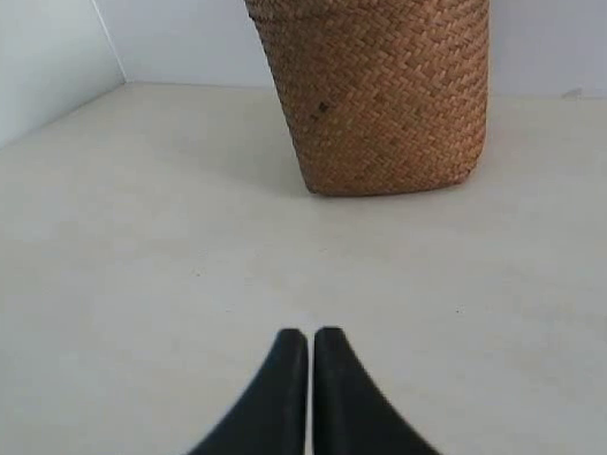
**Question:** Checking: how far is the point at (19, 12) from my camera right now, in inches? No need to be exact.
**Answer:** 38 inches

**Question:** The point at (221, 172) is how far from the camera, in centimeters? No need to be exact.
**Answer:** 70 centimeters

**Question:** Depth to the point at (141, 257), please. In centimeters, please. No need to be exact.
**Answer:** 57 centimeters

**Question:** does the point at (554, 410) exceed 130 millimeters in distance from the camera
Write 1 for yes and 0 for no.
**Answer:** 1

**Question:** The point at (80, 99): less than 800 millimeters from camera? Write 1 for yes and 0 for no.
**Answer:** 0

